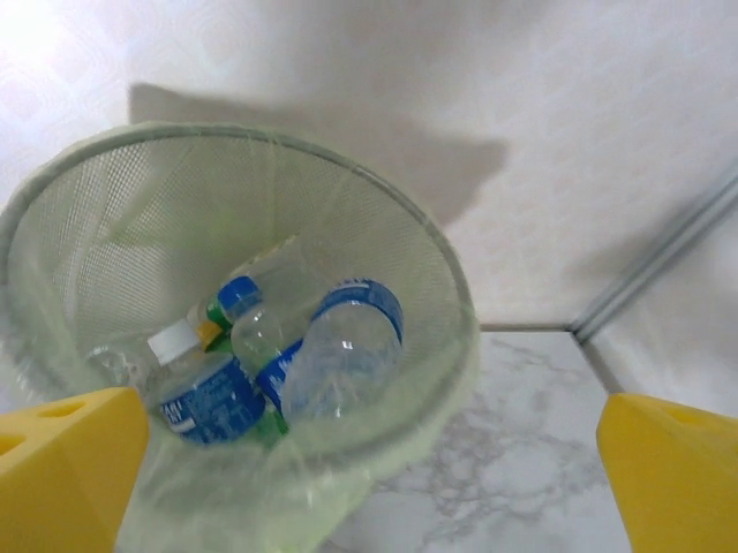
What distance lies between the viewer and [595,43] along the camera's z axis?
15.22 inches

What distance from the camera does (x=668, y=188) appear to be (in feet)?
1.86

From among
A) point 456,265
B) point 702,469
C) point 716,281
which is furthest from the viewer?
point 716,281

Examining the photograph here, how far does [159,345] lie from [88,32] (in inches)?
8.38

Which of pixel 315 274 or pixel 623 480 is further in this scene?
pixel 315 274

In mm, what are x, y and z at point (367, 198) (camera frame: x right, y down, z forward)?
(0, -61, 365)

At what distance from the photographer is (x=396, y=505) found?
46.9cm

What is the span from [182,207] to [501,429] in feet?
1.52

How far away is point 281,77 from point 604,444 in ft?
1.10

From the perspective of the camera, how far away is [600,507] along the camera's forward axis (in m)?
0.55

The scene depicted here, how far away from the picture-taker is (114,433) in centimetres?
8.5

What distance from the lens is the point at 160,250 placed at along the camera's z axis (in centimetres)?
37.4

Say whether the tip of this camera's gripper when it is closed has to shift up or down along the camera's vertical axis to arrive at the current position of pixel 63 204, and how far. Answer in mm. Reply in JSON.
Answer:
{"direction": "up", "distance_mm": 70}

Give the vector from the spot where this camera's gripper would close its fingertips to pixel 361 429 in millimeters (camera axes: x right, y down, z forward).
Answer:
(-4, 44, 118)

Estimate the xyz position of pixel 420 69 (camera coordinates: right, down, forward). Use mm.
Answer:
(43, -168, 368)

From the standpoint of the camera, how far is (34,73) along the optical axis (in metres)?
0.30

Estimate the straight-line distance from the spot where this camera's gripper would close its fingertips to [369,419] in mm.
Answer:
131

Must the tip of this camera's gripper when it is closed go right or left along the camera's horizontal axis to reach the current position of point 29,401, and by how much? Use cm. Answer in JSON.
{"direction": "left", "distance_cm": 13.0}

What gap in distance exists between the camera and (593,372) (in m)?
0.71

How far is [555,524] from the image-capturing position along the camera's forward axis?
1.675 ft

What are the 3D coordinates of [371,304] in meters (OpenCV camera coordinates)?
(0.003, 0.020, 0.297)

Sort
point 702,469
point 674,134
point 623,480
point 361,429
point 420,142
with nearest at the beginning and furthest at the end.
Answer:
point 702,469, point 623,480, point 361,429, point 420,142, point 674,134

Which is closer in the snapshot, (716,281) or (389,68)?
(389,68)

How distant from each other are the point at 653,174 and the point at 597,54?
21.4 centimetres

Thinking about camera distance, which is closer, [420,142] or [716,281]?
[420,142]

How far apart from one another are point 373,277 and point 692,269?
20.84 inches
